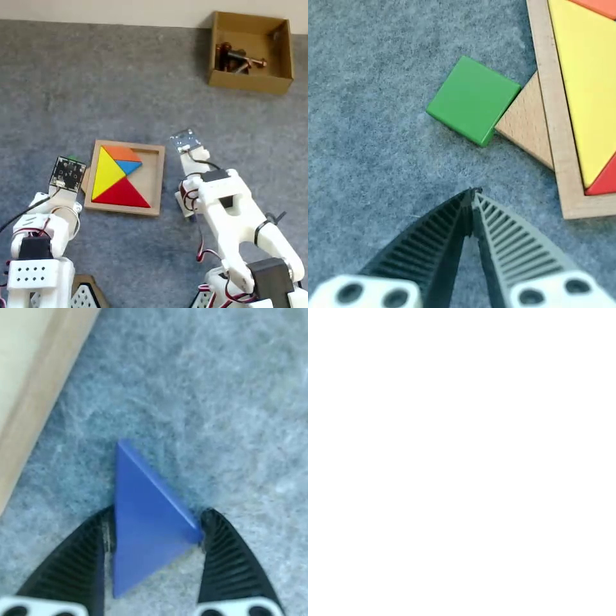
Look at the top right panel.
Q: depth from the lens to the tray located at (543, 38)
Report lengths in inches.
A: 5.3
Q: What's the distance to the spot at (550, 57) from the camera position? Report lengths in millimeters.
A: 132
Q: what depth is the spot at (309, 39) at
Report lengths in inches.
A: 7.9
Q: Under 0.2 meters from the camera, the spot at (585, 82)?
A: yes
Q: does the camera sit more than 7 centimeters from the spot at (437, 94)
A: yes
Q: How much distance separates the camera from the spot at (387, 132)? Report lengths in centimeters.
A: 16.6
